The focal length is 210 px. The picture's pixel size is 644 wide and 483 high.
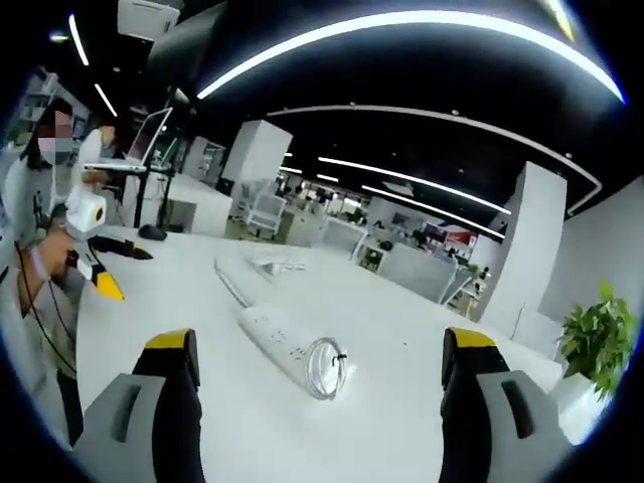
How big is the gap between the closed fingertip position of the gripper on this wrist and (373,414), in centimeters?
22.4

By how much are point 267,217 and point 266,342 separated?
316.9 cm

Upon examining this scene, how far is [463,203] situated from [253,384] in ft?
15.686

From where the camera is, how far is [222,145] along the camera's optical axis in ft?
15.969

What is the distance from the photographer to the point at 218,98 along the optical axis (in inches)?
154.90

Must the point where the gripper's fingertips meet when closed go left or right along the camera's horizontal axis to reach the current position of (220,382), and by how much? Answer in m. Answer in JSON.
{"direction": "left", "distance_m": 0.137}

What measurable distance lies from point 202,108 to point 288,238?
4618mm

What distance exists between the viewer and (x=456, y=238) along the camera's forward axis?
3845mm

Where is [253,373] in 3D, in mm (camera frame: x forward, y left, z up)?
(242, 94, -184)

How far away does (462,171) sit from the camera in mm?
3082

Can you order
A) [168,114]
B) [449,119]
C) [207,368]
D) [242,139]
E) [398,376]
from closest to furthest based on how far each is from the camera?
[207,368] < [398,376] < [168,114] < [449,119] < [242,139]

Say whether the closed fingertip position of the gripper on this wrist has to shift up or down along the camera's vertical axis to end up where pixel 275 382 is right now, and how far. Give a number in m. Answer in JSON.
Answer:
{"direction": "down", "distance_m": 0.140}

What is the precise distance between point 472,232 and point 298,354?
4.652 m

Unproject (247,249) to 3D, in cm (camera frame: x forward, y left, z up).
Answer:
(77.6, 28.0, -3.2)

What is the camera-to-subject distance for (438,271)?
1.120 meters

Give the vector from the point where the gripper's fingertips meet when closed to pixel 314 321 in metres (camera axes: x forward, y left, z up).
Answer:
(0.320, 0.026, -0.123)

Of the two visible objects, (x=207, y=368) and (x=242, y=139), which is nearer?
(x=207, y=368)

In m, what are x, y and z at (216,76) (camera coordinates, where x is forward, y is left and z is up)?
(2.728, 1.932, 3.041)

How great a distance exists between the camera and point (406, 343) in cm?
45.7

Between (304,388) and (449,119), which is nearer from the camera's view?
(304,388)

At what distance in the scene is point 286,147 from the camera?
503.4 cm

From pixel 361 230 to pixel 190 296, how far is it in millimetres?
1928

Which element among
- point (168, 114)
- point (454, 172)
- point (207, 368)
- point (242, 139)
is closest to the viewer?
point (207, 368)

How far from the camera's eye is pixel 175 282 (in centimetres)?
36.7

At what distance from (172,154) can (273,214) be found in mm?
2130

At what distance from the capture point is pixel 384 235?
155.67 inches

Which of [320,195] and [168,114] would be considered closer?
[168,114]
